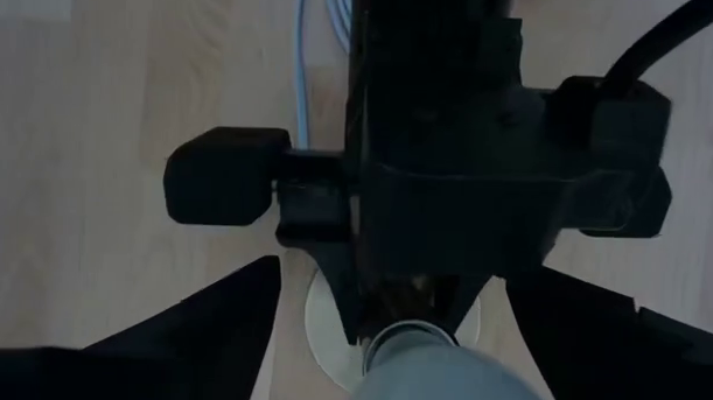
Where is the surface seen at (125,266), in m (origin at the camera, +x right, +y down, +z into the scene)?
(-0.136, 0.039, 0.220)

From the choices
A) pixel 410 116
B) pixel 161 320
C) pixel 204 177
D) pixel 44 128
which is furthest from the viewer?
pixel 44 128

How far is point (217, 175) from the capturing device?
0.137m

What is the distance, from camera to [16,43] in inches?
8.39

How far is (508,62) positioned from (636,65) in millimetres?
36

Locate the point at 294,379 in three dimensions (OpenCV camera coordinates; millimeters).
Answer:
(-38, 110, 230)

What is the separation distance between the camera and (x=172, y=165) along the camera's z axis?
0.136 m

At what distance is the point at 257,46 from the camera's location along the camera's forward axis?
223 mm

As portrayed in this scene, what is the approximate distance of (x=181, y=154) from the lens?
13.6cm

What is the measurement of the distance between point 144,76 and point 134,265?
0.111 metres

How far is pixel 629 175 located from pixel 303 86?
0.583 feet

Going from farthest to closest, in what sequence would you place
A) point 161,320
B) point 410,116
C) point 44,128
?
1. point 44,128
2. point 410,116
3. point 161,320

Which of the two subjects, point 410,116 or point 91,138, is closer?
point 410,116

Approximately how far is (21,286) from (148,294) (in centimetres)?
7.1

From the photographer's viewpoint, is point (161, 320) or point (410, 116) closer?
point (161, 320)

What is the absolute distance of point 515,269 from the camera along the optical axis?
0.309 ft

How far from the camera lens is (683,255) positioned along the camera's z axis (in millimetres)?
235

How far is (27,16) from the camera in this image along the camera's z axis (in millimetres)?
213

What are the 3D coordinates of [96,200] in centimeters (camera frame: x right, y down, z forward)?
(-15.2, 0.0, 21.8)

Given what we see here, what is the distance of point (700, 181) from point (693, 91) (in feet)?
0.181

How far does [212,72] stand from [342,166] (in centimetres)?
12.1

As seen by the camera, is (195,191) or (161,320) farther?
(195,191)

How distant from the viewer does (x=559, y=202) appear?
8.3 cm
